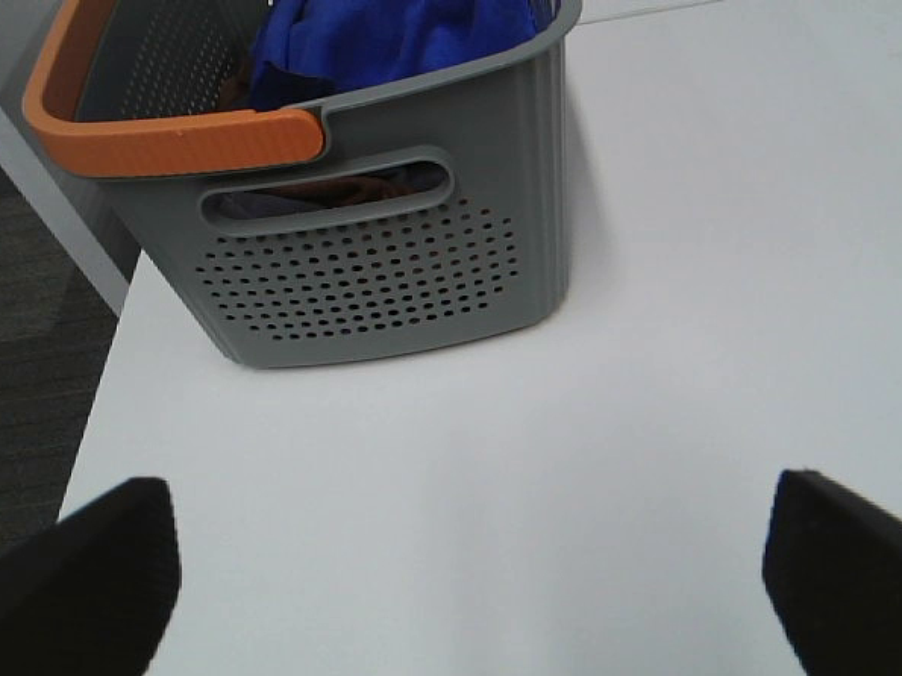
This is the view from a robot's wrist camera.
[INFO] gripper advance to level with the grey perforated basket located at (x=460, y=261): 29.0 centimetres
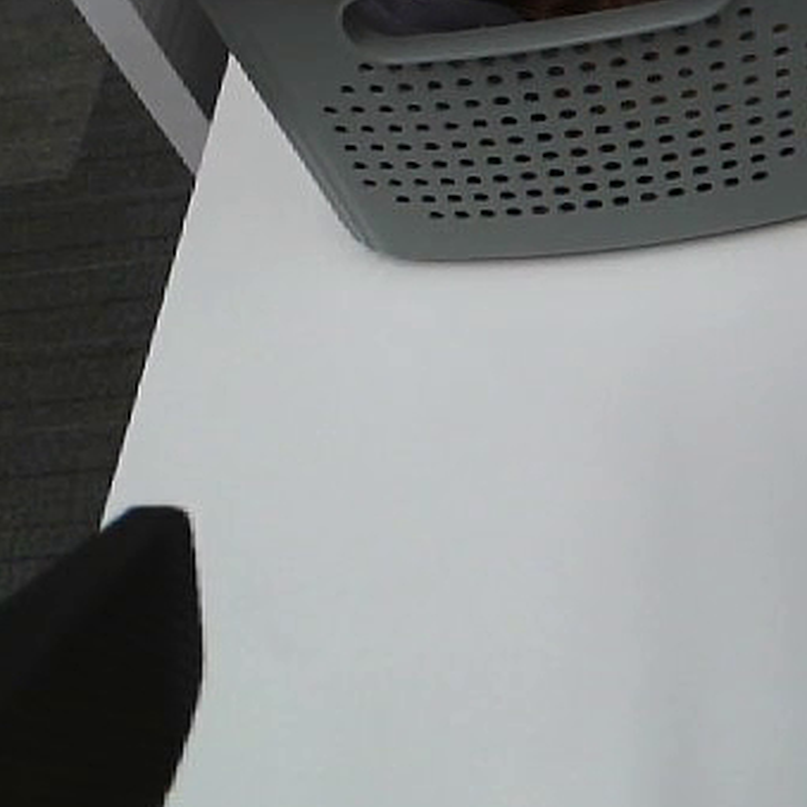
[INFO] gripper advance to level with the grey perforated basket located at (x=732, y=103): 28.8 centimetres
